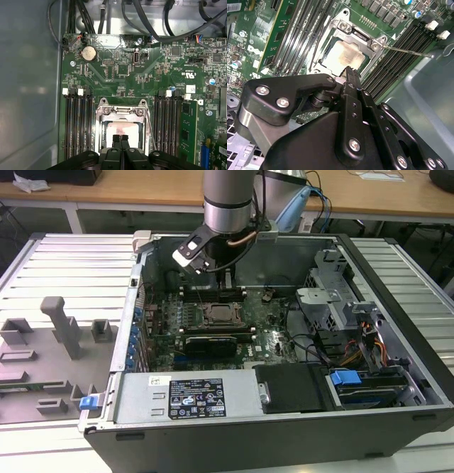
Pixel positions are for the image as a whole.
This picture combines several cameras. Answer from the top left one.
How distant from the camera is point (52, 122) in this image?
0.185 meters

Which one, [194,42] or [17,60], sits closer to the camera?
[17,60]

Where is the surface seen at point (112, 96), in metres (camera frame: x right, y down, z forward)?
(-0.001, 0.014, 0.199)

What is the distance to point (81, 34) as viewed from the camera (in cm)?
18.4

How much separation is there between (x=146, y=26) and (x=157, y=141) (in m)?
0.152

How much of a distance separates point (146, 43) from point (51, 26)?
0.125 metres

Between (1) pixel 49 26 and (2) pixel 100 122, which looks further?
(2) pixel 100 122

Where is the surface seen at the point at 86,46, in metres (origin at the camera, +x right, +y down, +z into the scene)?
(-0.036, -0.056, 0.196)

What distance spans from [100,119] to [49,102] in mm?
70

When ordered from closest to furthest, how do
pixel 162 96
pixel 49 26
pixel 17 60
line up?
pixel 17 60, pixel 49 26, pixel 162 96

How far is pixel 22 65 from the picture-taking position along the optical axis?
0.121 meters

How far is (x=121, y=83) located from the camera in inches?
7.86

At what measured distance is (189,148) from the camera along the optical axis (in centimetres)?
16.9

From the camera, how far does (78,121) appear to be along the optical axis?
198mm

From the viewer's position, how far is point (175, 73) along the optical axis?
198 millimetres

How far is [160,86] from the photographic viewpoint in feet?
0.649

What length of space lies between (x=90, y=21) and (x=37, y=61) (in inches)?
4.33

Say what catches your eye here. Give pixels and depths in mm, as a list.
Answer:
- cpu cover (120, 111): 193 mm
